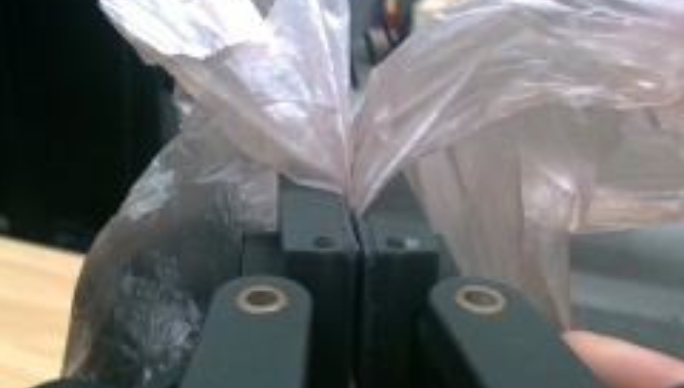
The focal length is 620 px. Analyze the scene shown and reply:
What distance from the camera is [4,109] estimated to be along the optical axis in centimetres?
141.9

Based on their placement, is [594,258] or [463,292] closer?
[463,292]

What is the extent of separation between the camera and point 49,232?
156.4cm

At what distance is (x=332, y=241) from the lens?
0.084m

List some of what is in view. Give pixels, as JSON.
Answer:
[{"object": "bag", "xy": [323, 126]}]

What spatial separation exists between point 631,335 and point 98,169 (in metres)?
1.397

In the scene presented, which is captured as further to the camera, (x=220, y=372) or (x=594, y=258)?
(x=594, y=258)

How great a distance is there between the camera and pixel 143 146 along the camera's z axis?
1471 mm

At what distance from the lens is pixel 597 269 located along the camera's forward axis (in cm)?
192.7

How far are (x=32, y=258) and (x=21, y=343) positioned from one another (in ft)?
0.462

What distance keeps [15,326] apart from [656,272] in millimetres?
1854

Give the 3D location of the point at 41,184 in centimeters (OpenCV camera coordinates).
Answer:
(-76.2, -2.4, 150.6)

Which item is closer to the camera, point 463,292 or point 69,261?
point 463,292

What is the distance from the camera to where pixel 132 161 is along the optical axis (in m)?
1.443

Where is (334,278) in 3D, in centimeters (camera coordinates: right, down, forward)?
(-0.1, 1.1, 8.2)

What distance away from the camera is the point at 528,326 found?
6.9cm

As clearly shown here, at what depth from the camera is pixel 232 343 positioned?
0.209 ft

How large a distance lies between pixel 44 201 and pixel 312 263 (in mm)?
1633
